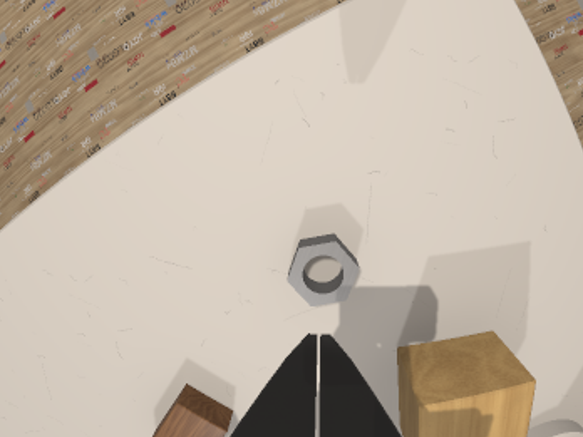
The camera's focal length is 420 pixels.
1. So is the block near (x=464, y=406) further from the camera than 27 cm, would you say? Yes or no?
no
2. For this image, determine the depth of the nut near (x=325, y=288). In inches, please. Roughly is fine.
8 in
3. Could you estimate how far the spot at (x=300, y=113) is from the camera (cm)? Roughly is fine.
21 cm
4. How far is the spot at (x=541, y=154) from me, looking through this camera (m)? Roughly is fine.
0.20 m
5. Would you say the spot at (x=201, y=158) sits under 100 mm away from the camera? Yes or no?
no
